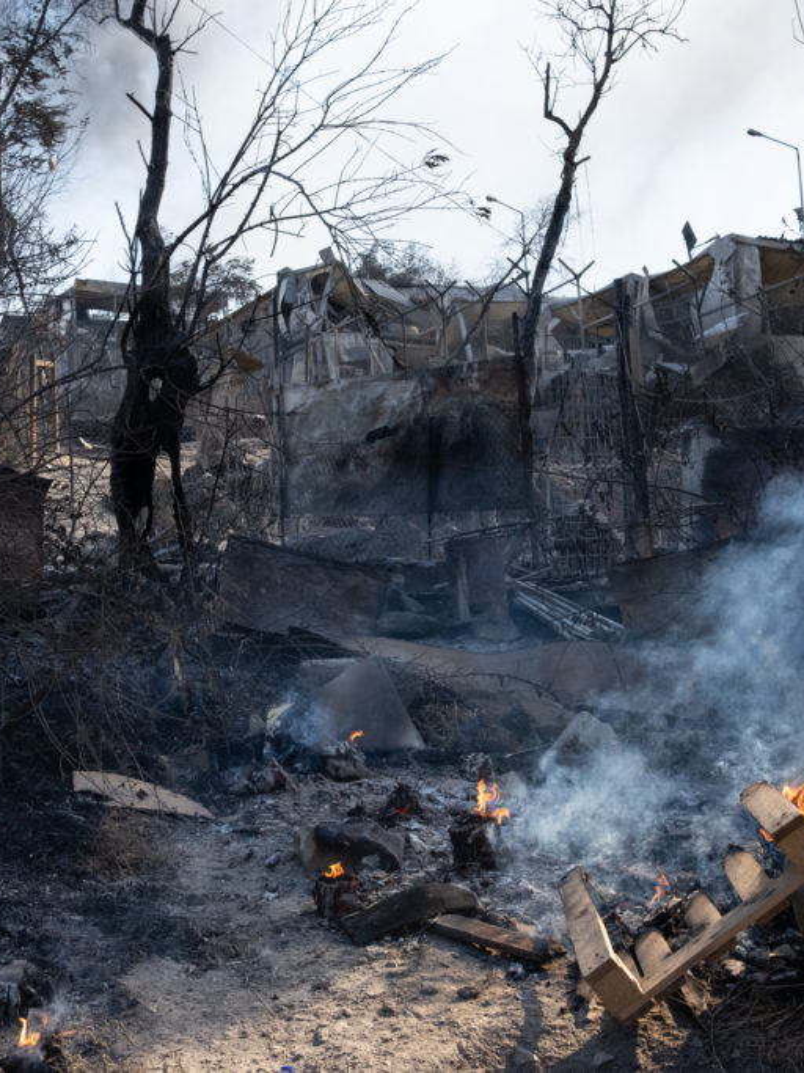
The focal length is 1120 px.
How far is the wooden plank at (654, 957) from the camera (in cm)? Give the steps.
Endpoints: (640, 935), (658, 974)
Actual size ≈ 15.6 cm
Size in the image = √((658 - 640)² + (974 - 935)²) = 43 px
Distance from the camera = focal length × actual size / size in the image = 1120 × 15.6 / 43 = 406.3 cm
